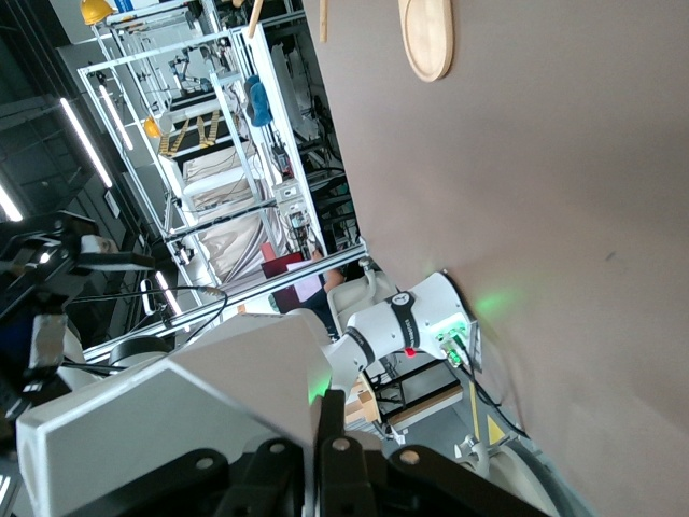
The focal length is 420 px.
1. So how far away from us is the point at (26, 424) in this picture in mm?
About 142 mm.
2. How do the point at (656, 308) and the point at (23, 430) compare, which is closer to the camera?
The point at (23, 430).
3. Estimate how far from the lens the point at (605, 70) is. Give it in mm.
About 402 mm.
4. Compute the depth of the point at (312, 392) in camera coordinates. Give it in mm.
About 153 mm.
